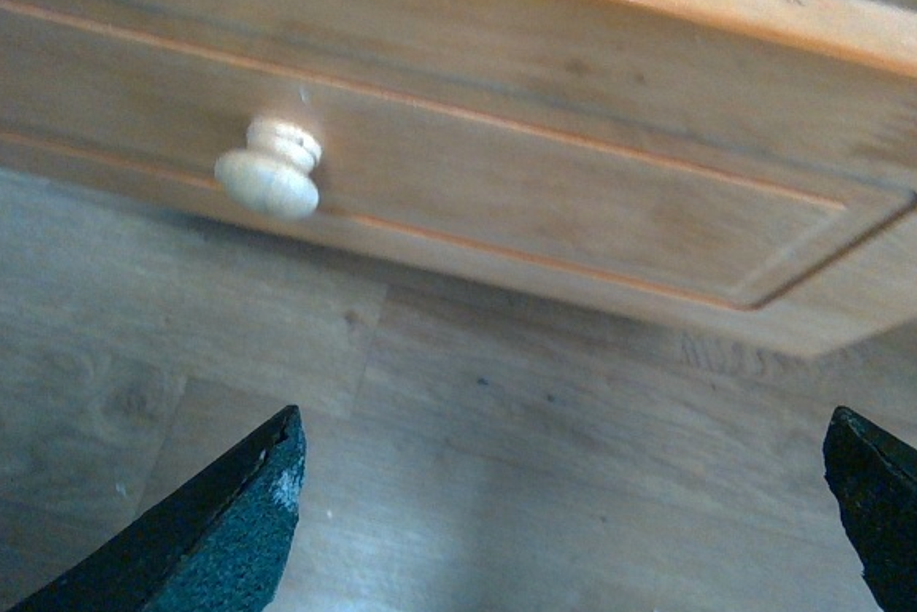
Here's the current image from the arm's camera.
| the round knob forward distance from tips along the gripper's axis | 7 cm |
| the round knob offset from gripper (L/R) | left: 7 cm |
